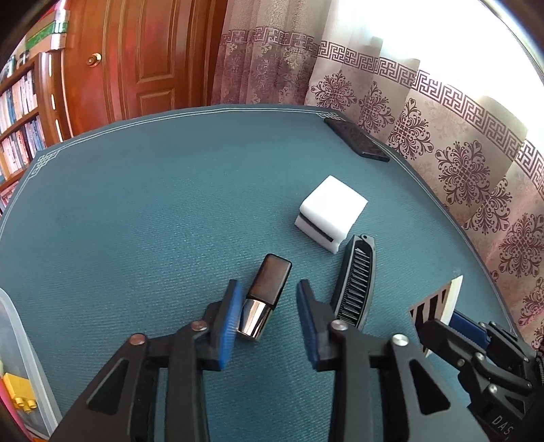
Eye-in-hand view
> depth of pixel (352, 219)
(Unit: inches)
Depth: 6.6 in.
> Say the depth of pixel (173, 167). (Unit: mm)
217 mm from the camera.
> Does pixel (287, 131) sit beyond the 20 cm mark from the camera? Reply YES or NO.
YES
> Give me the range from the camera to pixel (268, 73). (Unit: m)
0.435 m.
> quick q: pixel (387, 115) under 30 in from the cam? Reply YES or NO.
YES
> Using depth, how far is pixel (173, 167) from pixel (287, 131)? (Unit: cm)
About 20.5 cm.
